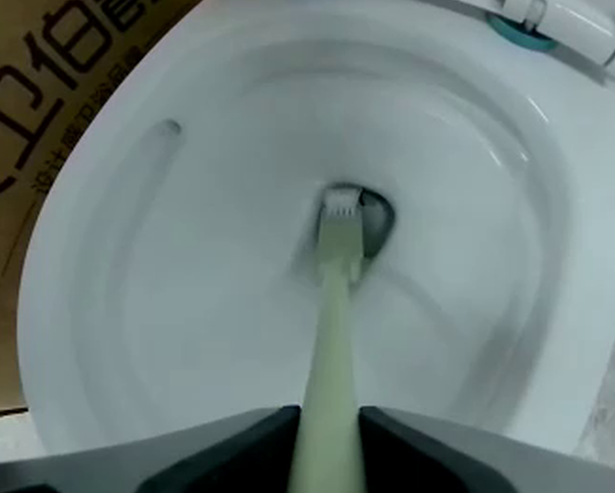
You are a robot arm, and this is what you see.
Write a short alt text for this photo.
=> Gripper holding a pale green brush over a white toilet bowl
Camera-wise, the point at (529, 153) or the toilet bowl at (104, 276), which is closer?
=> the point at (529, 153)
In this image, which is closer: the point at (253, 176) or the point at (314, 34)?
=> the point at (314, 34)
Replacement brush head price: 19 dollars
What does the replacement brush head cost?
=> The replacement brush head costs 19 dollars.
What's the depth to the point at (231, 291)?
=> 28.7 centimeters
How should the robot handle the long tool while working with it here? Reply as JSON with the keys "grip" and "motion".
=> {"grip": "hold the handle firmly so it does not twist or slip", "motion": "move gently and avoid knocking the handle hard against the hard surface"}
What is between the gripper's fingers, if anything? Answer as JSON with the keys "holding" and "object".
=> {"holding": true, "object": "long pale green handle with a white bristled head"}
